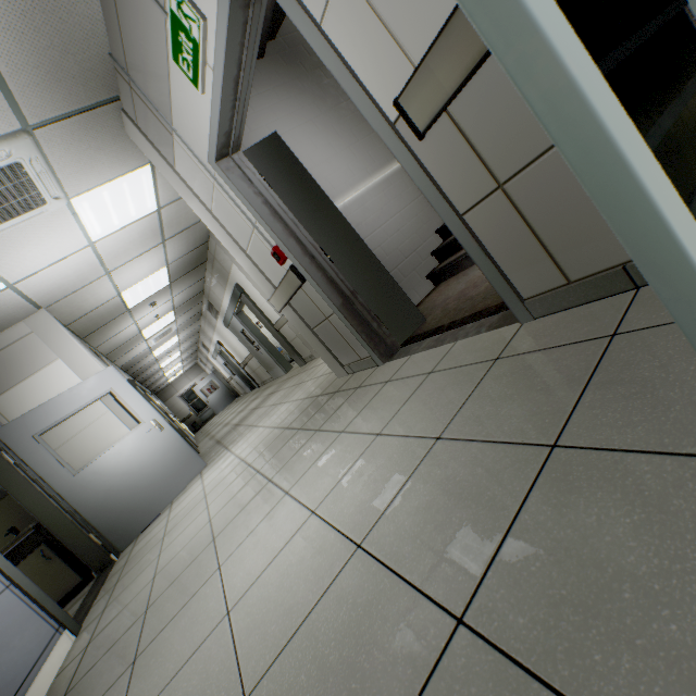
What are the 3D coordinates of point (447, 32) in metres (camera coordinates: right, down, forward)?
(0.33, -1.04, 1.15)

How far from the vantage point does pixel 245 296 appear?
774 cm

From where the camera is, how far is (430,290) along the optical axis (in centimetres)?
440

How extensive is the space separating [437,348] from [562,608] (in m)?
1.78

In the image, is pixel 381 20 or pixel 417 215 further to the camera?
pixel 417 215

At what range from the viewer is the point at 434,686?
67 cm

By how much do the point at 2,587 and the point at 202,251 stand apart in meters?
6.27

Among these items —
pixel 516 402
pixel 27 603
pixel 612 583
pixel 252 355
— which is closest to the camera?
pixel 612 583

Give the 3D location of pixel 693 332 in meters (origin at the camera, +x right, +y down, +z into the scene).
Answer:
(0.58, -0.03, 0.58)

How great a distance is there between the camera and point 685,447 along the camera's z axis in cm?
71

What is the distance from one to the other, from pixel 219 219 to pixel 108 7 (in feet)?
5.00

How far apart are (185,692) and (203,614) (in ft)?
1.22

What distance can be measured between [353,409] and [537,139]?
1.87 meters

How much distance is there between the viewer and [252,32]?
6.19ft

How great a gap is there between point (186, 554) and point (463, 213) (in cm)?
282

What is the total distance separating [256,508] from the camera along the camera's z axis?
2.24 meters

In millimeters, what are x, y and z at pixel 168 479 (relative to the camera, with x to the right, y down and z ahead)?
(-2521, 1836, 4875)

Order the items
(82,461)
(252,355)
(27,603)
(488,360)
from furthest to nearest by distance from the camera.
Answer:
(252,355)
(82,461)
(27,603)
(488,360)

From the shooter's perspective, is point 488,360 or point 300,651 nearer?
point 300,651

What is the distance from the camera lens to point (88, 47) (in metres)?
2.59

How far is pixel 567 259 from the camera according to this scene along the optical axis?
4.64 ft

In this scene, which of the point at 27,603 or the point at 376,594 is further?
the point at 27,603

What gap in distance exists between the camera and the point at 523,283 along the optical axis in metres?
1.62
